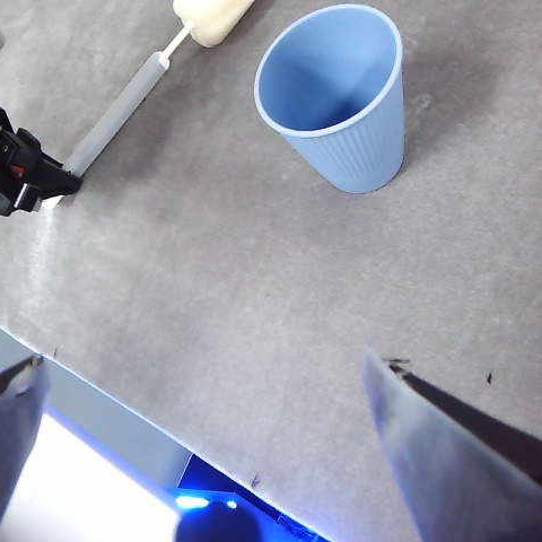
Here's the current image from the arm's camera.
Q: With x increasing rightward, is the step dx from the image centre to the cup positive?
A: Yes.
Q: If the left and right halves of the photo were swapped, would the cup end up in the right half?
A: No.
